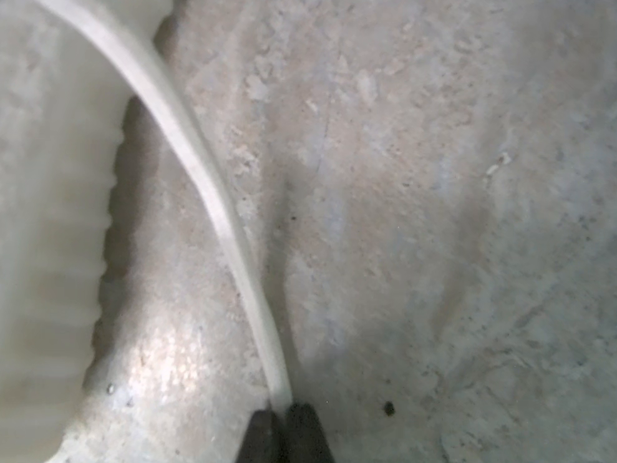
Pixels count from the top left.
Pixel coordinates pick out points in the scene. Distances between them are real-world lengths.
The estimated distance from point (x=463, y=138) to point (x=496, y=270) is 2.8 centimeters.
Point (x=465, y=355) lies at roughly 10.3 centimeters from the camera.
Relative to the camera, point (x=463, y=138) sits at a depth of 9.3 centimeters.
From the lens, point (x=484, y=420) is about 10.5 centimeters away.
